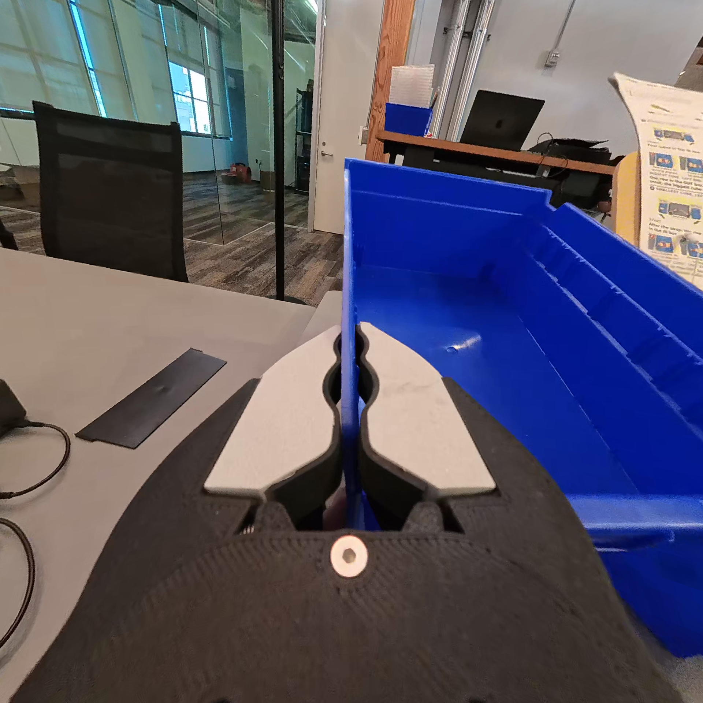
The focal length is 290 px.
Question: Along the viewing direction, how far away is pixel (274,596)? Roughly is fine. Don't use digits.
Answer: four centimetres

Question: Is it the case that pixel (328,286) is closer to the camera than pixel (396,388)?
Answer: nope

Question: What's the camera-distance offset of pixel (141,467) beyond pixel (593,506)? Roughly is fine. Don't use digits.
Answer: twenty-one centimetres

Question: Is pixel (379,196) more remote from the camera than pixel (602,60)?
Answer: nope

